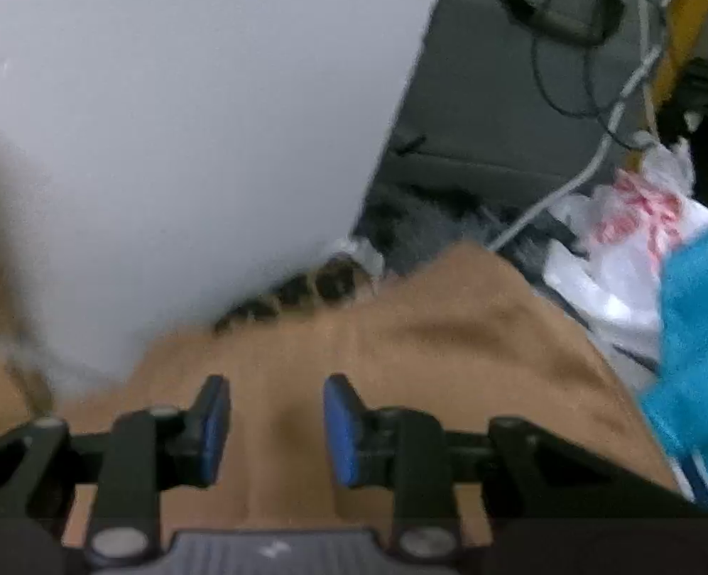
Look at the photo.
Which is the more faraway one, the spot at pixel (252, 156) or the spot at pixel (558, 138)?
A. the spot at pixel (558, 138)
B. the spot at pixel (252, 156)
A
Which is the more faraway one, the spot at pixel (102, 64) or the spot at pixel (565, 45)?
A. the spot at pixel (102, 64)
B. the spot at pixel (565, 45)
B
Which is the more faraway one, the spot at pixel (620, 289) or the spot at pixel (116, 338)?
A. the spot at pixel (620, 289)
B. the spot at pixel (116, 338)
A
